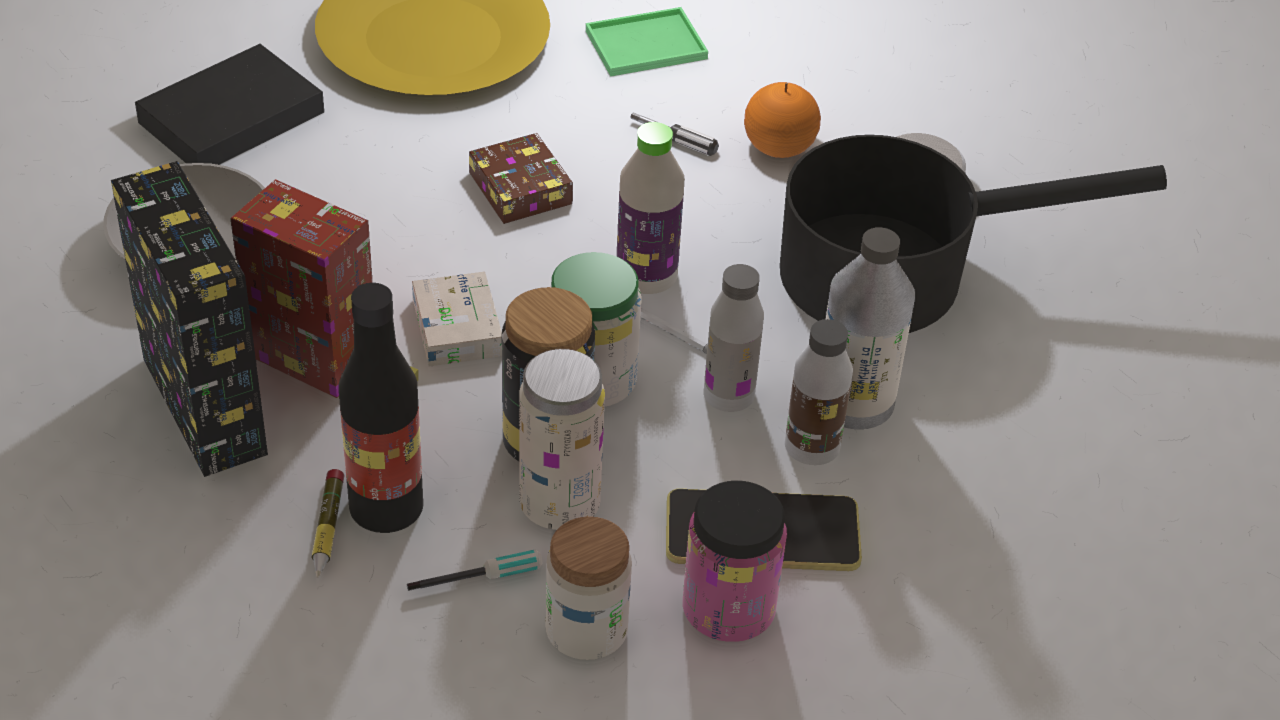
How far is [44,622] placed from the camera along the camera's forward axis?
1.554 m

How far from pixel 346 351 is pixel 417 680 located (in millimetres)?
318

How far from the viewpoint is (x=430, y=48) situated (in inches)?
81.99

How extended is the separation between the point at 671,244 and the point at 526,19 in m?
0.415

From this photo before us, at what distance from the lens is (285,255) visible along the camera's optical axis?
1645 mm

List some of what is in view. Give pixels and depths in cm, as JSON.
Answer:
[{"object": "pot", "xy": [910, 206], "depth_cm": 190.6}, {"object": "plate", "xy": [432, 41], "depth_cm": 209.1}]

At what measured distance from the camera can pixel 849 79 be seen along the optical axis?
208.2 cm

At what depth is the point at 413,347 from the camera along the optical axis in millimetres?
1781

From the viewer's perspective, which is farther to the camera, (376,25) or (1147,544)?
(376,25)

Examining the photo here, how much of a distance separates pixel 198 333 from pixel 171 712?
28.5cm

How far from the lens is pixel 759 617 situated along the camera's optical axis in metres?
1.550

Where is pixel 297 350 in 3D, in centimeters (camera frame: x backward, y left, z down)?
(-172.0, 28.9, -0.8)

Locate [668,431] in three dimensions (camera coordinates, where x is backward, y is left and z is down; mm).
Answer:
(-1723, -24, 60)

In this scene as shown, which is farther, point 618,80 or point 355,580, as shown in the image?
point 618,80

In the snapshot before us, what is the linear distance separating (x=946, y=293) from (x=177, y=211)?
0.674 metres

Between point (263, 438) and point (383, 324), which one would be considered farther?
point (263, 438)

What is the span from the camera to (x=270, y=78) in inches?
78.68

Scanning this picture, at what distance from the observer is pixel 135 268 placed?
5.385 ft
